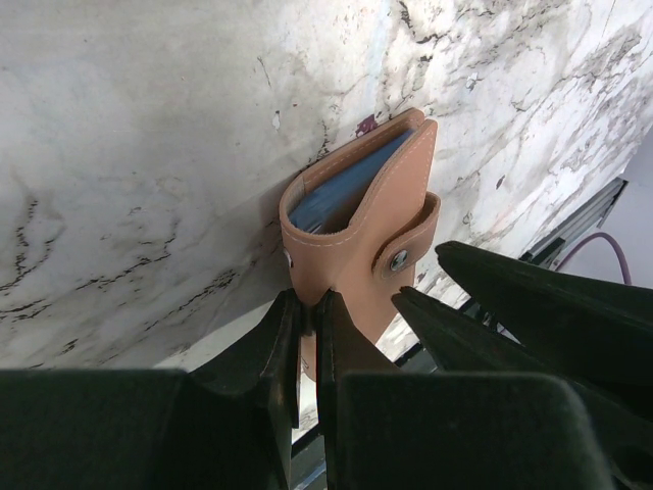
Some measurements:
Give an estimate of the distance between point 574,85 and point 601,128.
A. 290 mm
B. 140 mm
B. 140 mm
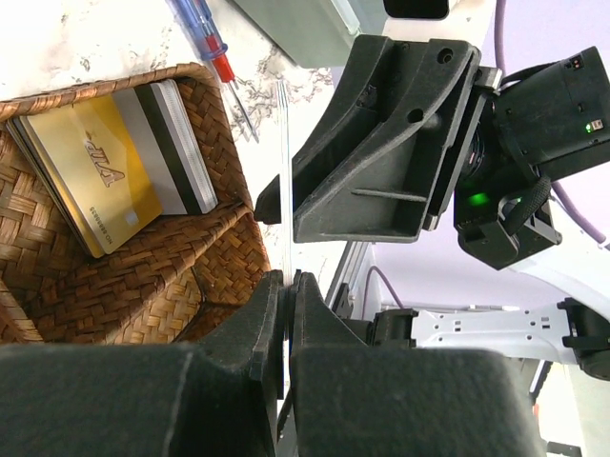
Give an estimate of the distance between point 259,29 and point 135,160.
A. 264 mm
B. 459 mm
A. 264 mm
